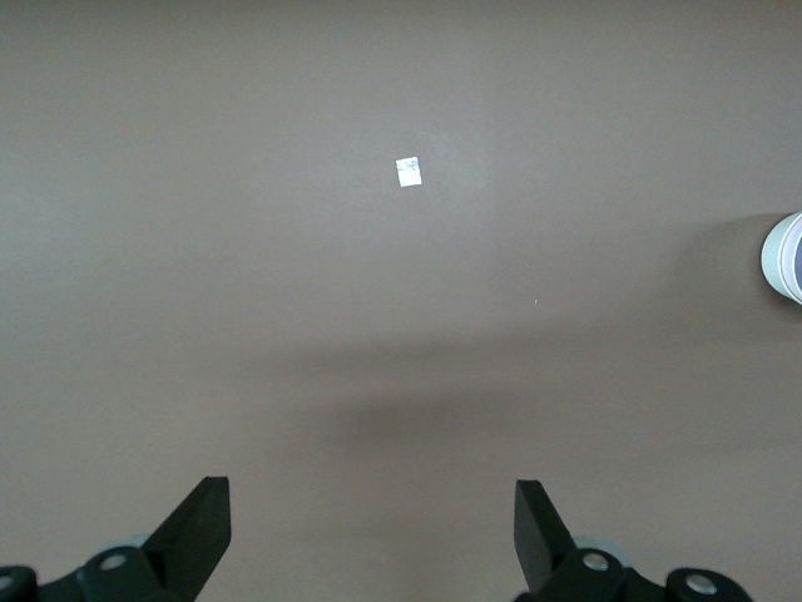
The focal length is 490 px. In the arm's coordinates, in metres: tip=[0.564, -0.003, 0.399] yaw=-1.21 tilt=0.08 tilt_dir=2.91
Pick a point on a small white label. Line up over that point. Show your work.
Small white label: at (407, 166)
Going straight down, the gripper lands at: (411, 306)
Offset right in the image ≈ -0.001 m
Offset up in the image ≈ 0.159 m
Image right, in the arm's axes = (cos(yaw), sin(yaw)) = (cos(-1.21), sin(-1.21)) = (0.353, -0.936)
Image up, in the arm's axes = (-sin(yaw), cos(yaw)) = (0.936, 0.353)
Move = offset right × image right + offset up × image up = -0.001 × (0.353, -0.936) + 0.159 × (0.936, 0.353) = (0.148, 0.057) m
Goal = tip + move = (0.564, -0.003) + (0.148, 0.057) = (0.712, 0.054) m
Length of the move = √(0.148² + 0.057²) = 0.159 m
Lined up already (within 0.02 m)? 0.159 ≥ 0.02, so no
